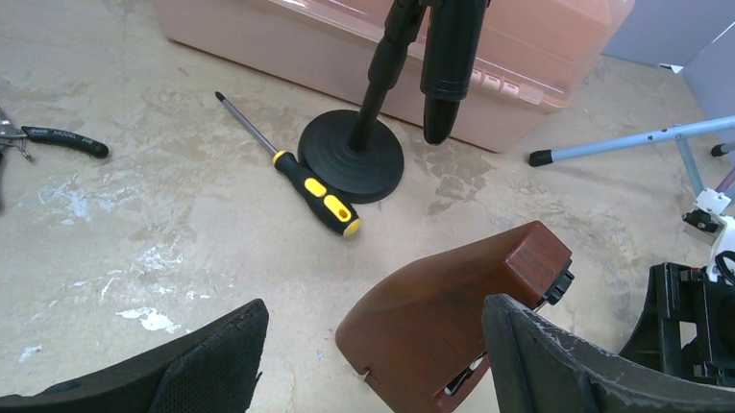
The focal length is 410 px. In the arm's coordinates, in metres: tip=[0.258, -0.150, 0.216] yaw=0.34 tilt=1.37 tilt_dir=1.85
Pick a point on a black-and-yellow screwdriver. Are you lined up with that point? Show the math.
Black-and-yellow screwdriver: pixel (332, 210)
Where the gripper would land if it went straight down: (306, 394)
Error right in the image ~ 0.001 m
Error up in the image ~ 0.147 m
Image right, in the arm's axes = (cos(yaw), sin(yaw)) = (cos(0.34), sin(0.34)) = (0.943, 0.333)
Image up, in the arm's axes = (-sin(yaw), cos(yaw)) = (-0.333, 0.943)
Move = error right * image right + error up * image up = 0.001 * (0.943, 0.333) + 0.147 * (-0.333, 0.943) = (-0.048, 0.139) m
Goal = tip + move = (0.258, -0.150) + (-0.048, 0.139) = (0.210, -0.011) m
Length of the move = sqrt((-0.048)**2 + 0.139**2) = 0.147 m
Lined up (within 0.02 m)? 0.147 >= 0.02, so no
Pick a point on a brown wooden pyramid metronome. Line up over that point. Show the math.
Brown wooden pyramid metronome: pixel (409, 338)
Where the gripper would land if it went straight down: (306, 394)
Error right in the image ~ 0.050 m
Error up in the image ~ 0.022 m
Image right, in the arm's axes = (cos(yaw), sin(yaw)) = (cos(0.34), sin(0.34)) = (0.943, 0.333)
Image up, in the arm's axes = (-sin(yaw), cos(yaw)) = (-0.333, 0.943)
Move = error right * image right + error up * image up = 0.050 * (0.943, 0.333) + 0.022 * (-0.333, 0.943) = (0.040, 0.037) m
Goal = tip + move = (0.258, -0.150) + (0.040, 0.037) = (0.298, -0.113) m
Length of the move = sqrt(0.040**2 + 0.037**2) = 0.054 m
Already lined up (within 0.02 m)? 0.054 >= 0.02, so no
